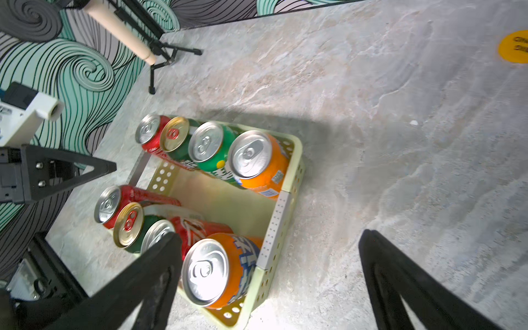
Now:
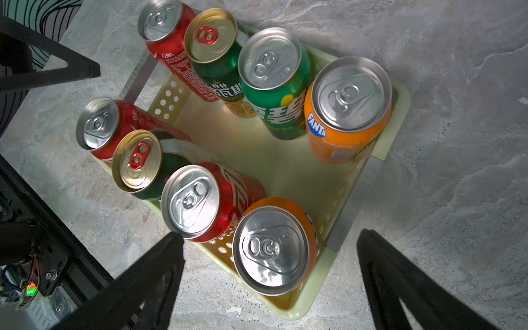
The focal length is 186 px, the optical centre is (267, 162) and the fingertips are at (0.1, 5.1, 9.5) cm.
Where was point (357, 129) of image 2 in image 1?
[256, 175]
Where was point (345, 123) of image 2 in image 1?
[250, 172]
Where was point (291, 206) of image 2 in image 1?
[222, 237]
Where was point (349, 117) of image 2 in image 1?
[251, 168]
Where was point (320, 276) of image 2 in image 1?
[258, 295]
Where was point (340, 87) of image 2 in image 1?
[243, 151]
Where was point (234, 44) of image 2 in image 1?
[187, 136]
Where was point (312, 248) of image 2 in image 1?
[235, 267]
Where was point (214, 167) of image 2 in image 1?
[174, 219]
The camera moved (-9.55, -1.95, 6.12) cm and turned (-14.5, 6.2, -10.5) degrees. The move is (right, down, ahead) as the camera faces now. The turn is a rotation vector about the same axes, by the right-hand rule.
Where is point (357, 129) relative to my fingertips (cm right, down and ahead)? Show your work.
Match in image 1: (256, 175)
Lens distortion: small
With the camera's turn undone = (256, 175) rotated by (14.5, -6.2, 10.5) degrees = (237, 123)
Shift in x = 237 − 357 = -120 px
Pixels from centre = 237 − 267 = -30 px
Depth = (focal length × move right − pixels from centre × move ahead) / shift = (186 × (-9.55) − (-30) × 6.12) / (-120) = (-1776.3 − (-183.6)) / (-120) = -1592.7 / (-120) = 13.3 cm
Right of the camera ≈ 6.4 cm
Down from the camera ≈ -2.2 cm
Offset = (right, down, depth) − fingertips = (6.4, -2.2, 13.3) − (0.1, 5.1, 9.5) = (6.3, -7.3, 3.8) cm
Between the fingers? no
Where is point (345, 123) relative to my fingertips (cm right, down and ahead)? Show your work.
Match in image 1: (250, 172)
Lens distortion: small
With the camera's turn undone = (250, 172) rotated by (14.5, -6.2, 10.5) degrees = (232, 119)
Shift in x = 232 − 345 = -113 px
Pixels from centre = 232 − 267 = -35 px
Depth = (focal length × move right − pixels from centre × move ahead) / shift = (186 × (-9.55) − (-35) × 6.12) / (-113) = (-1776.3 − (-214.2)) / (-113) = -1562.1 / (-113) = 13.8 cm
Right of the camera = (x − centre x) × depth / focal length = (345 − 267) × 13.8 / 186 = 5.8 cm
Down from the camera = (y − centre y) × depth / focal length = (123 − 162) × 13.8 / 186 = -2.9 cm
Offset = (right, down, depth) − fingertips = (5.8, -2.9, 13.8) − (0.1, 5.1, 9.5) = (5.7, -8.0, 4.3) cm
Between the fingers? no
